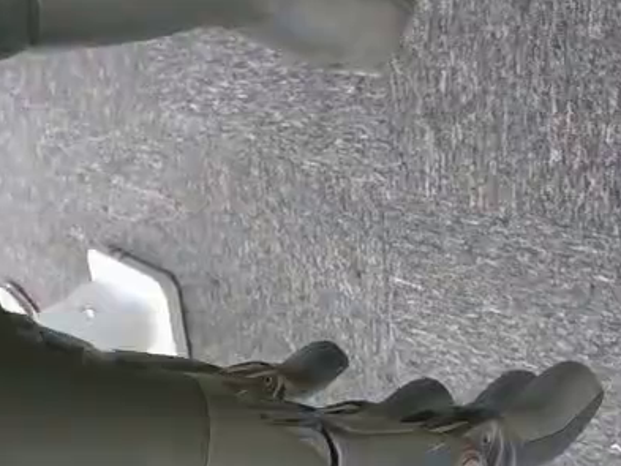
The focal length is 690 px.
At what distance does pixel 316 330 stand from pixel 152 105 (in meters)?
0.473

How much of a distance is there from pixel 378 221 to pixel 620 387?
0.375m

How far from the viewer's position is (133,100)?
4.101ft

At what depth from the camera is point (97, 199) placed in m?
1.477

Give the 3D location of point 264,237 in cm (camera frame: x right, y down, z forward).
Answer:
(-6.9, 0.9, 111.9)

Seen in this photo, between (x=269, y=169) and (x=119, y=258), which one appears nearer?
(x=269, y=169)

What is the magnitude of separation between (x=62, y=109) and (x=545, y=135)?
1051mm

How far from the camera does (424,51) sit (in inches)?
30.70

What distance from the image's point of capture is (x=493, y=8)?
0.700m

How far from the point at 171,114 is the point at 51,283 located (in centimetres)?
81.4

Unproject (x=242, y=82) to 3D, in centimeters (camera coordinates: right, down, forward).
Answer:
(-9.3, -21.6, 102.5)

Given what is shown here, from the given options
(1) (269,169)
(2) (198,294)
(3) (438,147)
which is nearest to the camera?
(3) (438,147)

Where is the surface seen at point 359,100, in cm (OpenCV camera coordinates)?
(6.5, -16.8, 87.7)

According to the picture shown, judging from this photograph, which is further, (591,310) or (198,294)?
(198,294)

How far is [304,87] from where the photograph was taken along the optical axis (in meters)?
0.940

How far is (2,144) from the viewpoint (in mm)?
1712

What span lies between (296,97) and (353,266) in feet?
0.814

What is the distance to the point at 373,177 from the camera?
0.904 meters

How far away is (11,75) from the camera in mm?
1553

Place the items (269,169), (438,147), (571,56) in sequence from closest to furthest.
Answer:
(571,56) → (438,147) → (269,169)

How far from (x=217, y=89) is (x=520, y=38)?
1.713 feet

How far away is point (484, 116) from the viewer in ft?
2.459

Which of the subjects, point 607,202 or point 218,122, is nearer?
point 607,202
